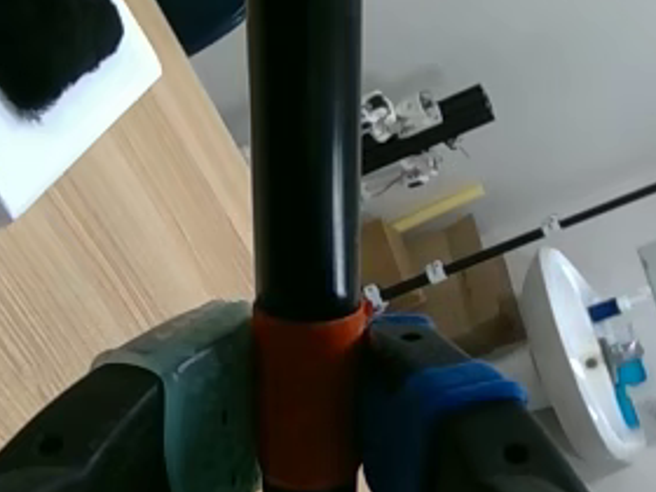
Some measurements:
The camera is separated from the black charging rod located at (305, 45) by 9.4 cm.
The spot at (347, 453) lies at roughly 11.1 cm from the camera.
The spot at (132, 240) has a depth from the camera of 49.0 cm.
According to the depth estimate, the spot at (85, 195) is 46.6 cm from the camera.
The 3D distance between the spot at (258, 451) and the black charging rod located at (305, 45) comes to 4.9 cm.
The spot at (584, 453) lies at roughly 226.1 cm from the camera.
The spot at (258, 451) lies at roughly 11.2 cm from the camera.
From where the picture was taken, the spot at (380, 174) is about 204.4 cm away.
